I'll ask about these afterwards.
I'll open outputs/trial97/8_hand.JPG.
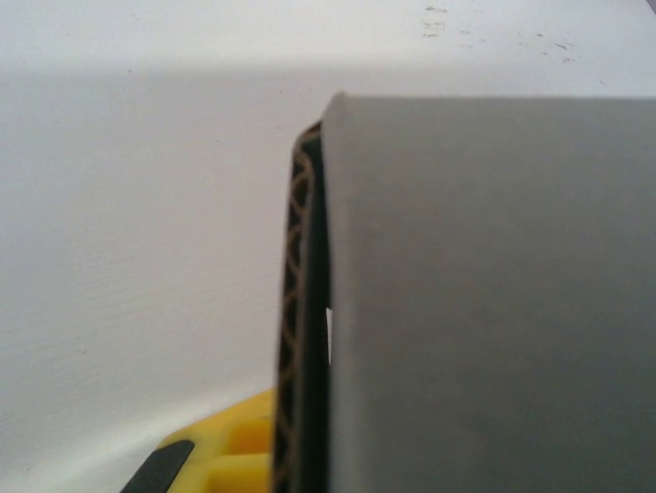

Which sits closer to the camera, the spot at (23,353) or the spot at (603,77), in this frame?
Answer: the spot at (23,353)
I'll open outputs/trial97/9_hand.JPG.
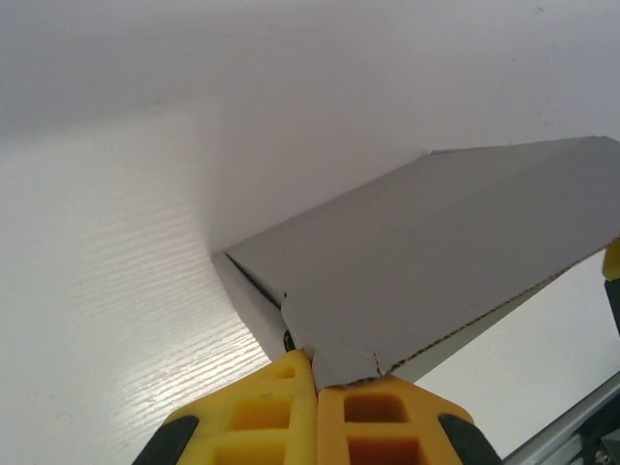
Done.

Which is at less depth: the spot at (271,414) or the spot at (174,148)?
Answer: The spot at (271,414) is nearer the lens.
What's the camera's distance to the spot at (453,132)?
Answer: 9.8 inches, roughly.
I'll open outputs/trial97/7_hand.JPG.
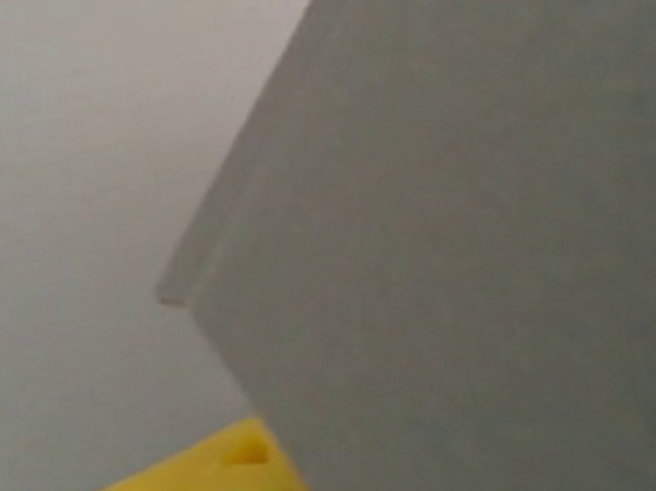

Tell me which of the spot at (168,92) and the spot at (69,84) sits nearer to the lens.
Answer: It's the spot at (69,84).
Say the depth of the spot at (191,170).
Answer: About 8.4 inches from the camera.
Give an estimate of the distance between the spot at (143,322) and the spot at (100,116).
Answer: That's roughly 2.0 inches.
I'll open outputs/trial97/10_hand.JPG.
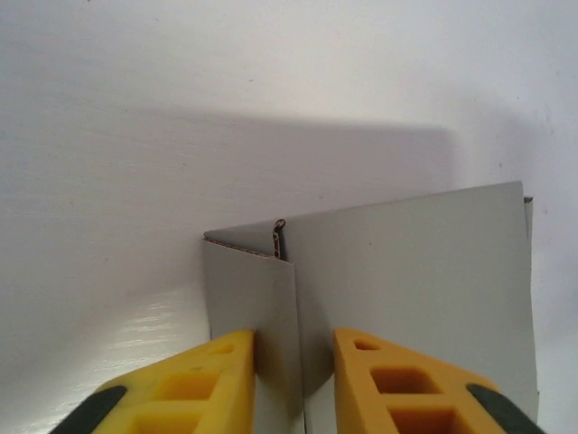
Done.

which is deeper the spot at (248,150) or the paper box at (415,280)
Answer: The spot at (248,150) is further.
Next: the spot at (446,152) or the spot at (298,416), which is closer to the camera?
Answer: I'd say the spot at (298,416).
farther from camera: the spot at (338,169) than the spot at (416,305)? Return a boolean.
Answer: True
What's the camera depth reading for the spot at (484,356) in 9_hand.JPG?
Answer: The camera is 11.5 inches from the spot at (484,356) in 9_hand.JPG.
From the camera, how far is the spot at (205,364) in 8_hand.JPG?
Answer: 6.3 inches or so.
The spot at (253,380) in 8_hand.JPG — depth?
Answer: Depth: 6.4 inches.
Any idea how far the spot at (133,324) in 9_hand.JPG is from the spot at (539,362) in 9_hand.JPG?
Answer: Roughly 12.7 inches.
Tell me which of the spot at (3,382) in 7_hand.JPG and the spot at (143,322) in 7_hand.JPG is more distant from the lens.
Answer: Looks like the spot at (143,322) in 7_hand.JPG.
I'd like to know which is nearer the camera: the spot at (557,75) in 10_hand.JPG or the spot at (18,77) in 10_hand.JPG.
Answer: Pretty sure it's the spot at (18,77) in 10_hand.JPG.
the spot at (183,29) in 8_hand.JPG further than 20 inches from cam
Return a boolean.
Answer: False
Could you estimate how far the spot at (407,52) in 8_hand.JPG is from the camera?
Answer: I'd estimate 10.9 inches.
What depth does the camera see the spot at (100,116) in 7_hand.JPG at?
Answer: The depth is 7.5 inches.
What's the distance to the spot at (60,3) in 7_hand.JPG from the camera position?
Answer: Close to 7.4 inches.
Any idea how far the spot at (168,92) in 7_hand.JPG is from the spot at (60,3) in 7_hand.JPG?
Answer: roughly 1.5 inches
